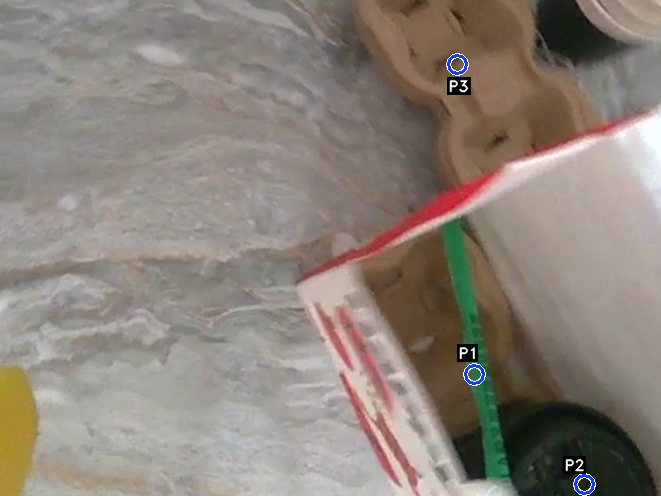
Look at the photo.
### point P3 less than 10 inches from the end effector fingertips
No.

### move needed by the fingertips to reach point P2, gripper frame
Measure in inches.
4.1 to the right, 7.7 down, 5.6 forward

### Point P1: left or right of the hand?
right

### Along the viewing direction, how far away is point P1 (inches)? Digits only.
13.3

